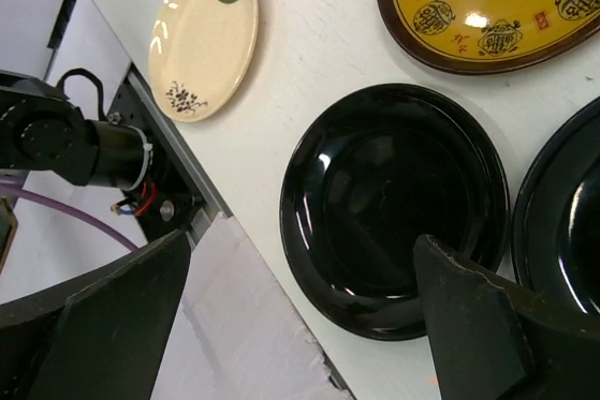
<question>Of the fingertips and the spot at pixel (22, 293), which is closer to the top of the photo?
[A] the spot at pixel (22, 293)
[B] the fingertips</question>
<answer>[B] the fingertips</answer>
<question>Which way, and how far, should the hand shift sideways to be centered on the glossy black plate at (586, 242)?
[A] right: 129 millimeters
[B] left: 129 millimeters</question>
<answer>[A] right: 129 millimeters</answer>
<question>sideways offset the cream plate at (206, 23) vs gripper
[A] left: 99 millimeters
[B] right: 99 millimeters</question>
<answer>[A] left: 99 millimeters</answer>
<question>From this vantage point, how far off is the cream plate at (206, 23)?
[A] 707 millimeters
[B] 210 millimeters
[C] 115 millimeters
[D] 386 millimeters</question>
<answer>[D] 386 millimeters</answer>
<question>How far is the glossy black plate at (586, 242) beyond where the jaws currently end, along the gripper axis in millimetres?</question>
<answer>24 millimeters</answer>
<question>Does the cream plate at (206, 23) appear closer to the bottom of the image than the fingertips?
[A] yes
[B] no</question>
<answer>[B] no</answer>
